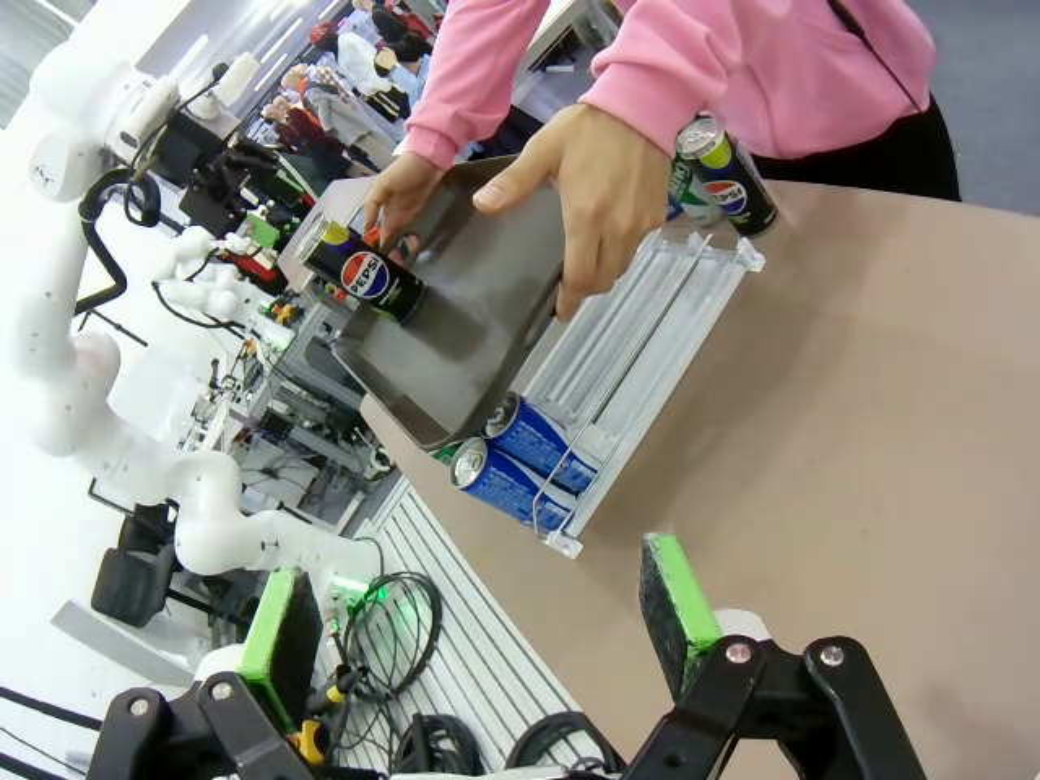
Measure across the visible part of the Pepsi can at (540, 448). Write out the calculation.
Real span ≈ 4.8 cm
Edges: (528, 465), (558, 425)
Span in the image = sqrt((558 - 528)^2 + (465 - 425)^2) = 50 px
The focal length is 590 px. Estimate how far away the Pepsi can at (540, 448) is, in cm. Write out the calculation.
Depth = focal length * real span / span in the image = 590 * 4.8 / 50 = 56.6 cm
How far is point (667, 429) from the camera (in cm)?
58.3
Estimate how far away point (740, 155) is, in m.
0.56
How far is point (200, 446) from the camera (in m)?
2.40
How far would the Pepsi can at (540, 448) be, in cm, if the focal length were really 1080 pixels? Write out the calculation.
Depth = focal length * real span / span in the image = 1080 * 4.8 / 50 = 103.7 cm
